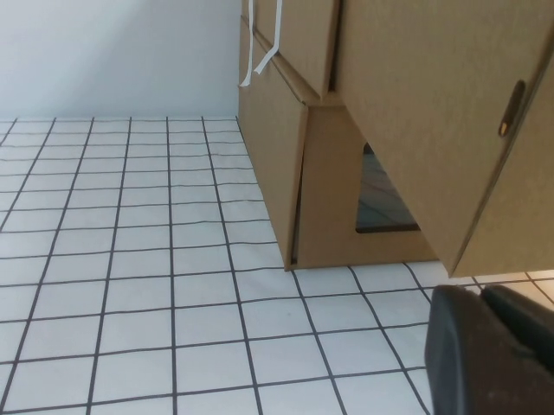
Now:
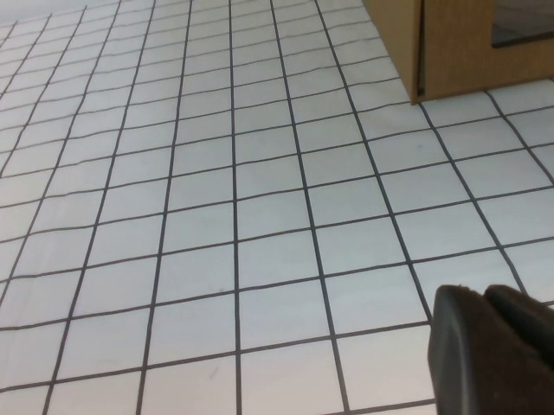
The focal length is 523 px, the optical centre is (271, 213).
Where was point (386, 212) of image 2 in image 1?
[250, 382]
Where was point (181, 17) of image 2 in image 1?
[77, 148]
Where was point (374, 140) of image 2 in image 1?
[247, 302]
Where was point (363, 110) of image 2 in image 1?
[240, 269]
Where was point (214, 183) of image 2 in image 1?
[77, 333]
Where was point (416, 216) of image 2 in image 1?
[278, 389]
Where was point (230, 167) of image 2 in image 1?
[98, 315]
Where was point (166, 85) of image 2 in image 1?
[46, 216]
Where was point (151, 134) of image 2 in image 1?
[18, 268]
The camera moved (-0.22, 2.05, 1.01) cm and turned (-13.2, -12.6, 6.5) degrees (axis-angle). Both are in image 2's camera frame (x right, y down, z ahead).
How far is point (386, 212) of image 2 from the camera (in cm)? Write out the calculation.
Same point in image 1: (250, 382)
Lens distortion: small
Without the rotation = (250, 382) rotated by (13.2, 12.6, -6.5) degrees = (377, 253)
Disparity in y = 253 - 212 = 41 px
Pixels from centre = 253 - 213 = 40 px
Depth = (focal length * move down - pixels from centre * move ahead) / disparity = (523 * 2.05 - 40 * 1.01) / 41 = (1072.15 - 40.4) / 41 = 1031.75 / 41 = 25.2 cm
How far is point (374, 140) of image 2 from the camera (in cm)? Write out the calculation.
Same point in image 1: (247, 302)
Lens distortion: small
Without the rotation = (247, 302) rotated by (13.2, 12.6, -6.5) degrees = (366, 176)
Disparity in y = 176 - 140 = 36 px
Pixels from centre = 176 - 213 = -37 px
Depth = (focal length * move down - pixels from centre * move ahead) / disparity = (523 * 2.05 - (-37) * 1.01) / 36 = (1072.15 - (-37.37)) / 36 = 1109.52 / 36 = 30.8 cm
